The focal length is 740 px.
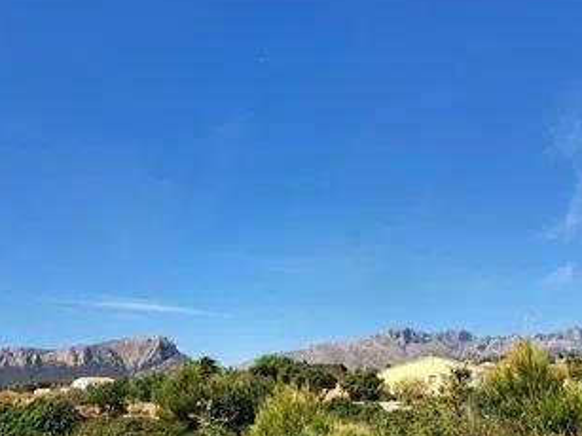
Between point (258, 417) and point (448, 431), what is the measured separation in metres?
7.63

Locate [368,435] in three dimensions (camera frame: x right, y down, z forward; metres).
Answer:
(0.91, 2.56, 8.54)

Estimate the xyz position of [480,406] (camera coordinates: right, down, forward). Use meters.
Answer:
(3.39, 3.39, 12.97)

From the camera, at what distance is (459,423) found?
9632 mm

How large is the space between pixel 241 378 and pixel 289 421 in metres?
30.5

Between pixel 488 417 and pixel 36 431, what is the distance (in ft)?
122

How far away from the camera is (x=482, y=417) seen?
10.5 m

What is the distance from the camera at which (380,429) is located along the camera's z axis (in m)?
9.31

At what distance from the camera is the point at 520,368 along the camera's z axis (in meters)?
17.7

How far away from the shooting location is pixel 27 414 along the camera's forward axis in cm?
4521

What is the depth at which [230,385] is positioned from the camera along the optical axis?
41.2 meters

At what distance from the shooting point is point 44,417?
145 ft

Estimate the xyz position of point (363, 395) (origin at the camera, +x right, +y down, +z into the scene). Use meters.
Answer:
(5.16, 12.76, 52.19)

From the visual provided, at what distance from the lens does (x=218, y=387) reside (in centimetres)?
4109

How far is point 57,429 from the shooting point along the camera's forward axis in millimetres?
42576

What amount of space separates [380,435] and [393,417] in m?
2.83

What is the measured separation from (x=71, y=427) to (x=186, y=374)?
25.9 ft
